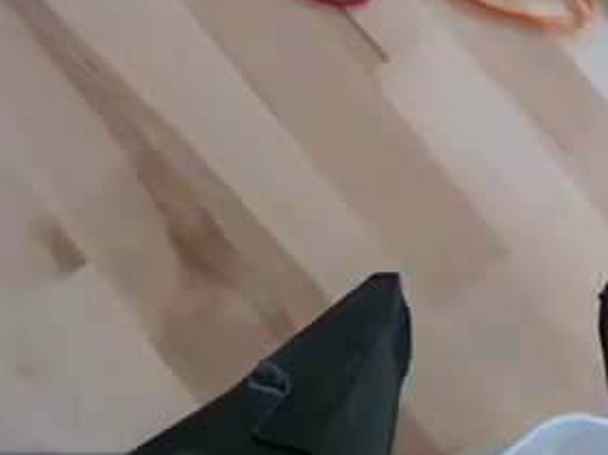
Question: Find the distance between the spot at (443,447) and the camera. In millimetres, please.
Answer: Roughly 267 millimetres from the viewpoint.

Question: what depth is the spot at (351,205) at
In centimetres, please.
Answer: Its depth is about 28.9 centimetres.

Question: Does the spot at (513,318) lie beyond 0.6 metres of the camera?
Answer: Nope

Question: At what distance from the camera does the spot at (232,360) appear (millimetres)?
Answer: I'd say 271 millimetres.

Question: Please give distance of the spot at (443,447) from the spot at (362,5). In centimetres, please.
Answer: ~19.0 centimetres

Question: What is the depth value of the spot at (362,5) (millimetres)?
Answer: 313 millimetres.

